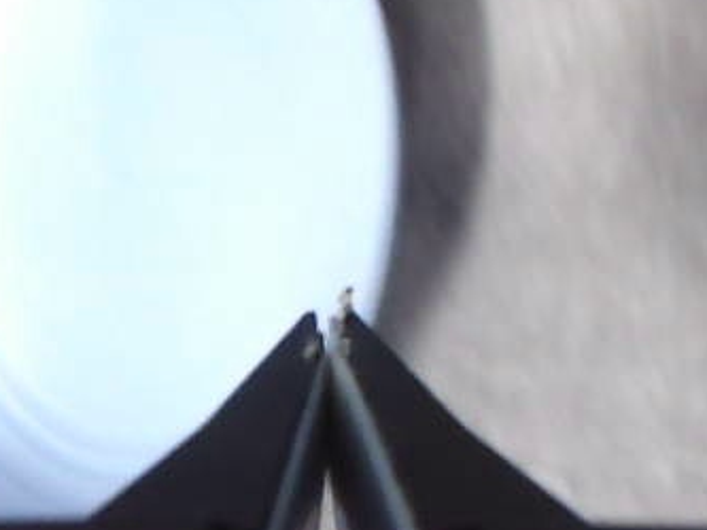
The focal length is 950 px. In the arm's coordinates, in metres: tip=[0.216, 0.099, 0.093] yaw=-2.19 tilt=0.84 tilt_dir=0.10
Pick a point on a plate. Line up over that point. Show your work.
Plate: at (115, 117)
Where the gripper would land: (578, 379)
Offset right in the picture ≈ -0.128 m
Offset up in the picture ≈ 0.070 m
Picture right, in the arm's axes = (cos(yaw), sin(yaw)) = (cos(-2.19), sin(-2.19)) = (-0.580, -0.814)
Picture up, in the arm's axes = (-sin(yaw), cos(yaw)) = (0.814, -0.580)
Move = offset right · picture right + offset up · picture up = -0.128 · (-0.580, -0.814) + 0.070 · (0.814, -0.580) = (0.131, 0.064) m
Target = tip + move = (0.216, 0.099) + (0.131, 0.064) = (0.347, 0.163) m
Length of the move = √(0.131² + 0.064²) = 0.146 m
Lined up already (within 0.02 m)? 0.146 ≥ 0.02, so no
